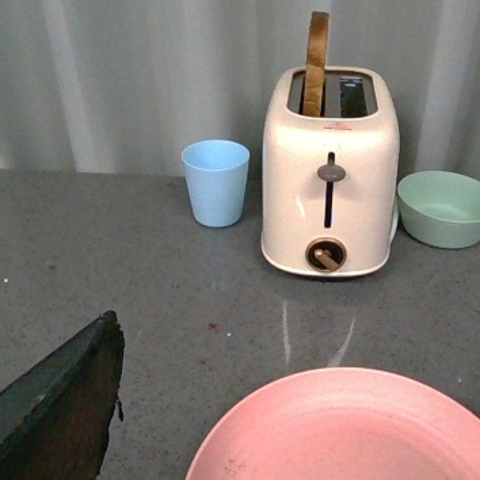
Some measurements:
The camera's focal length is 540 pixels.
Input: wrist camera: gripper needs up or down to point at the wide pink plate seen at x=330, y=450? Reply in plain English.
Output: Pointing the TCP at the wide pink plate means moving it in the image down.
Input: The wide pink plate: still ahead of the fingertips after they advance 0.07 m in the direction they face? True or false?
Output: True
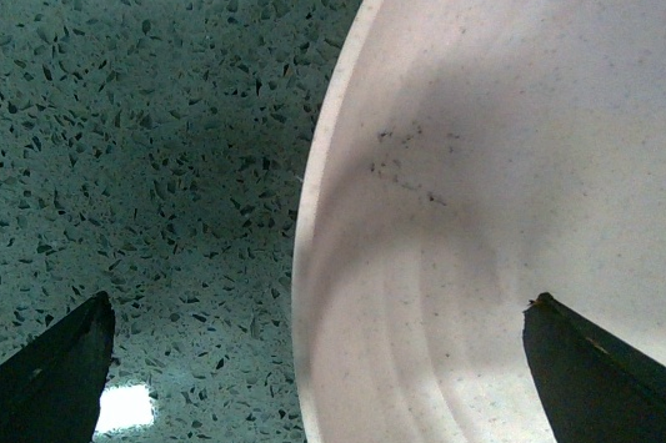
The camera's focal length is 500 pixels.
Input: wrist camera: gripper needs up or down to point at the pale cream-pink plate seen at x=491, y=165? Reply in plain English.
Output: Pointing the TCP at the pale cream-pink plate means moving it in the image up.
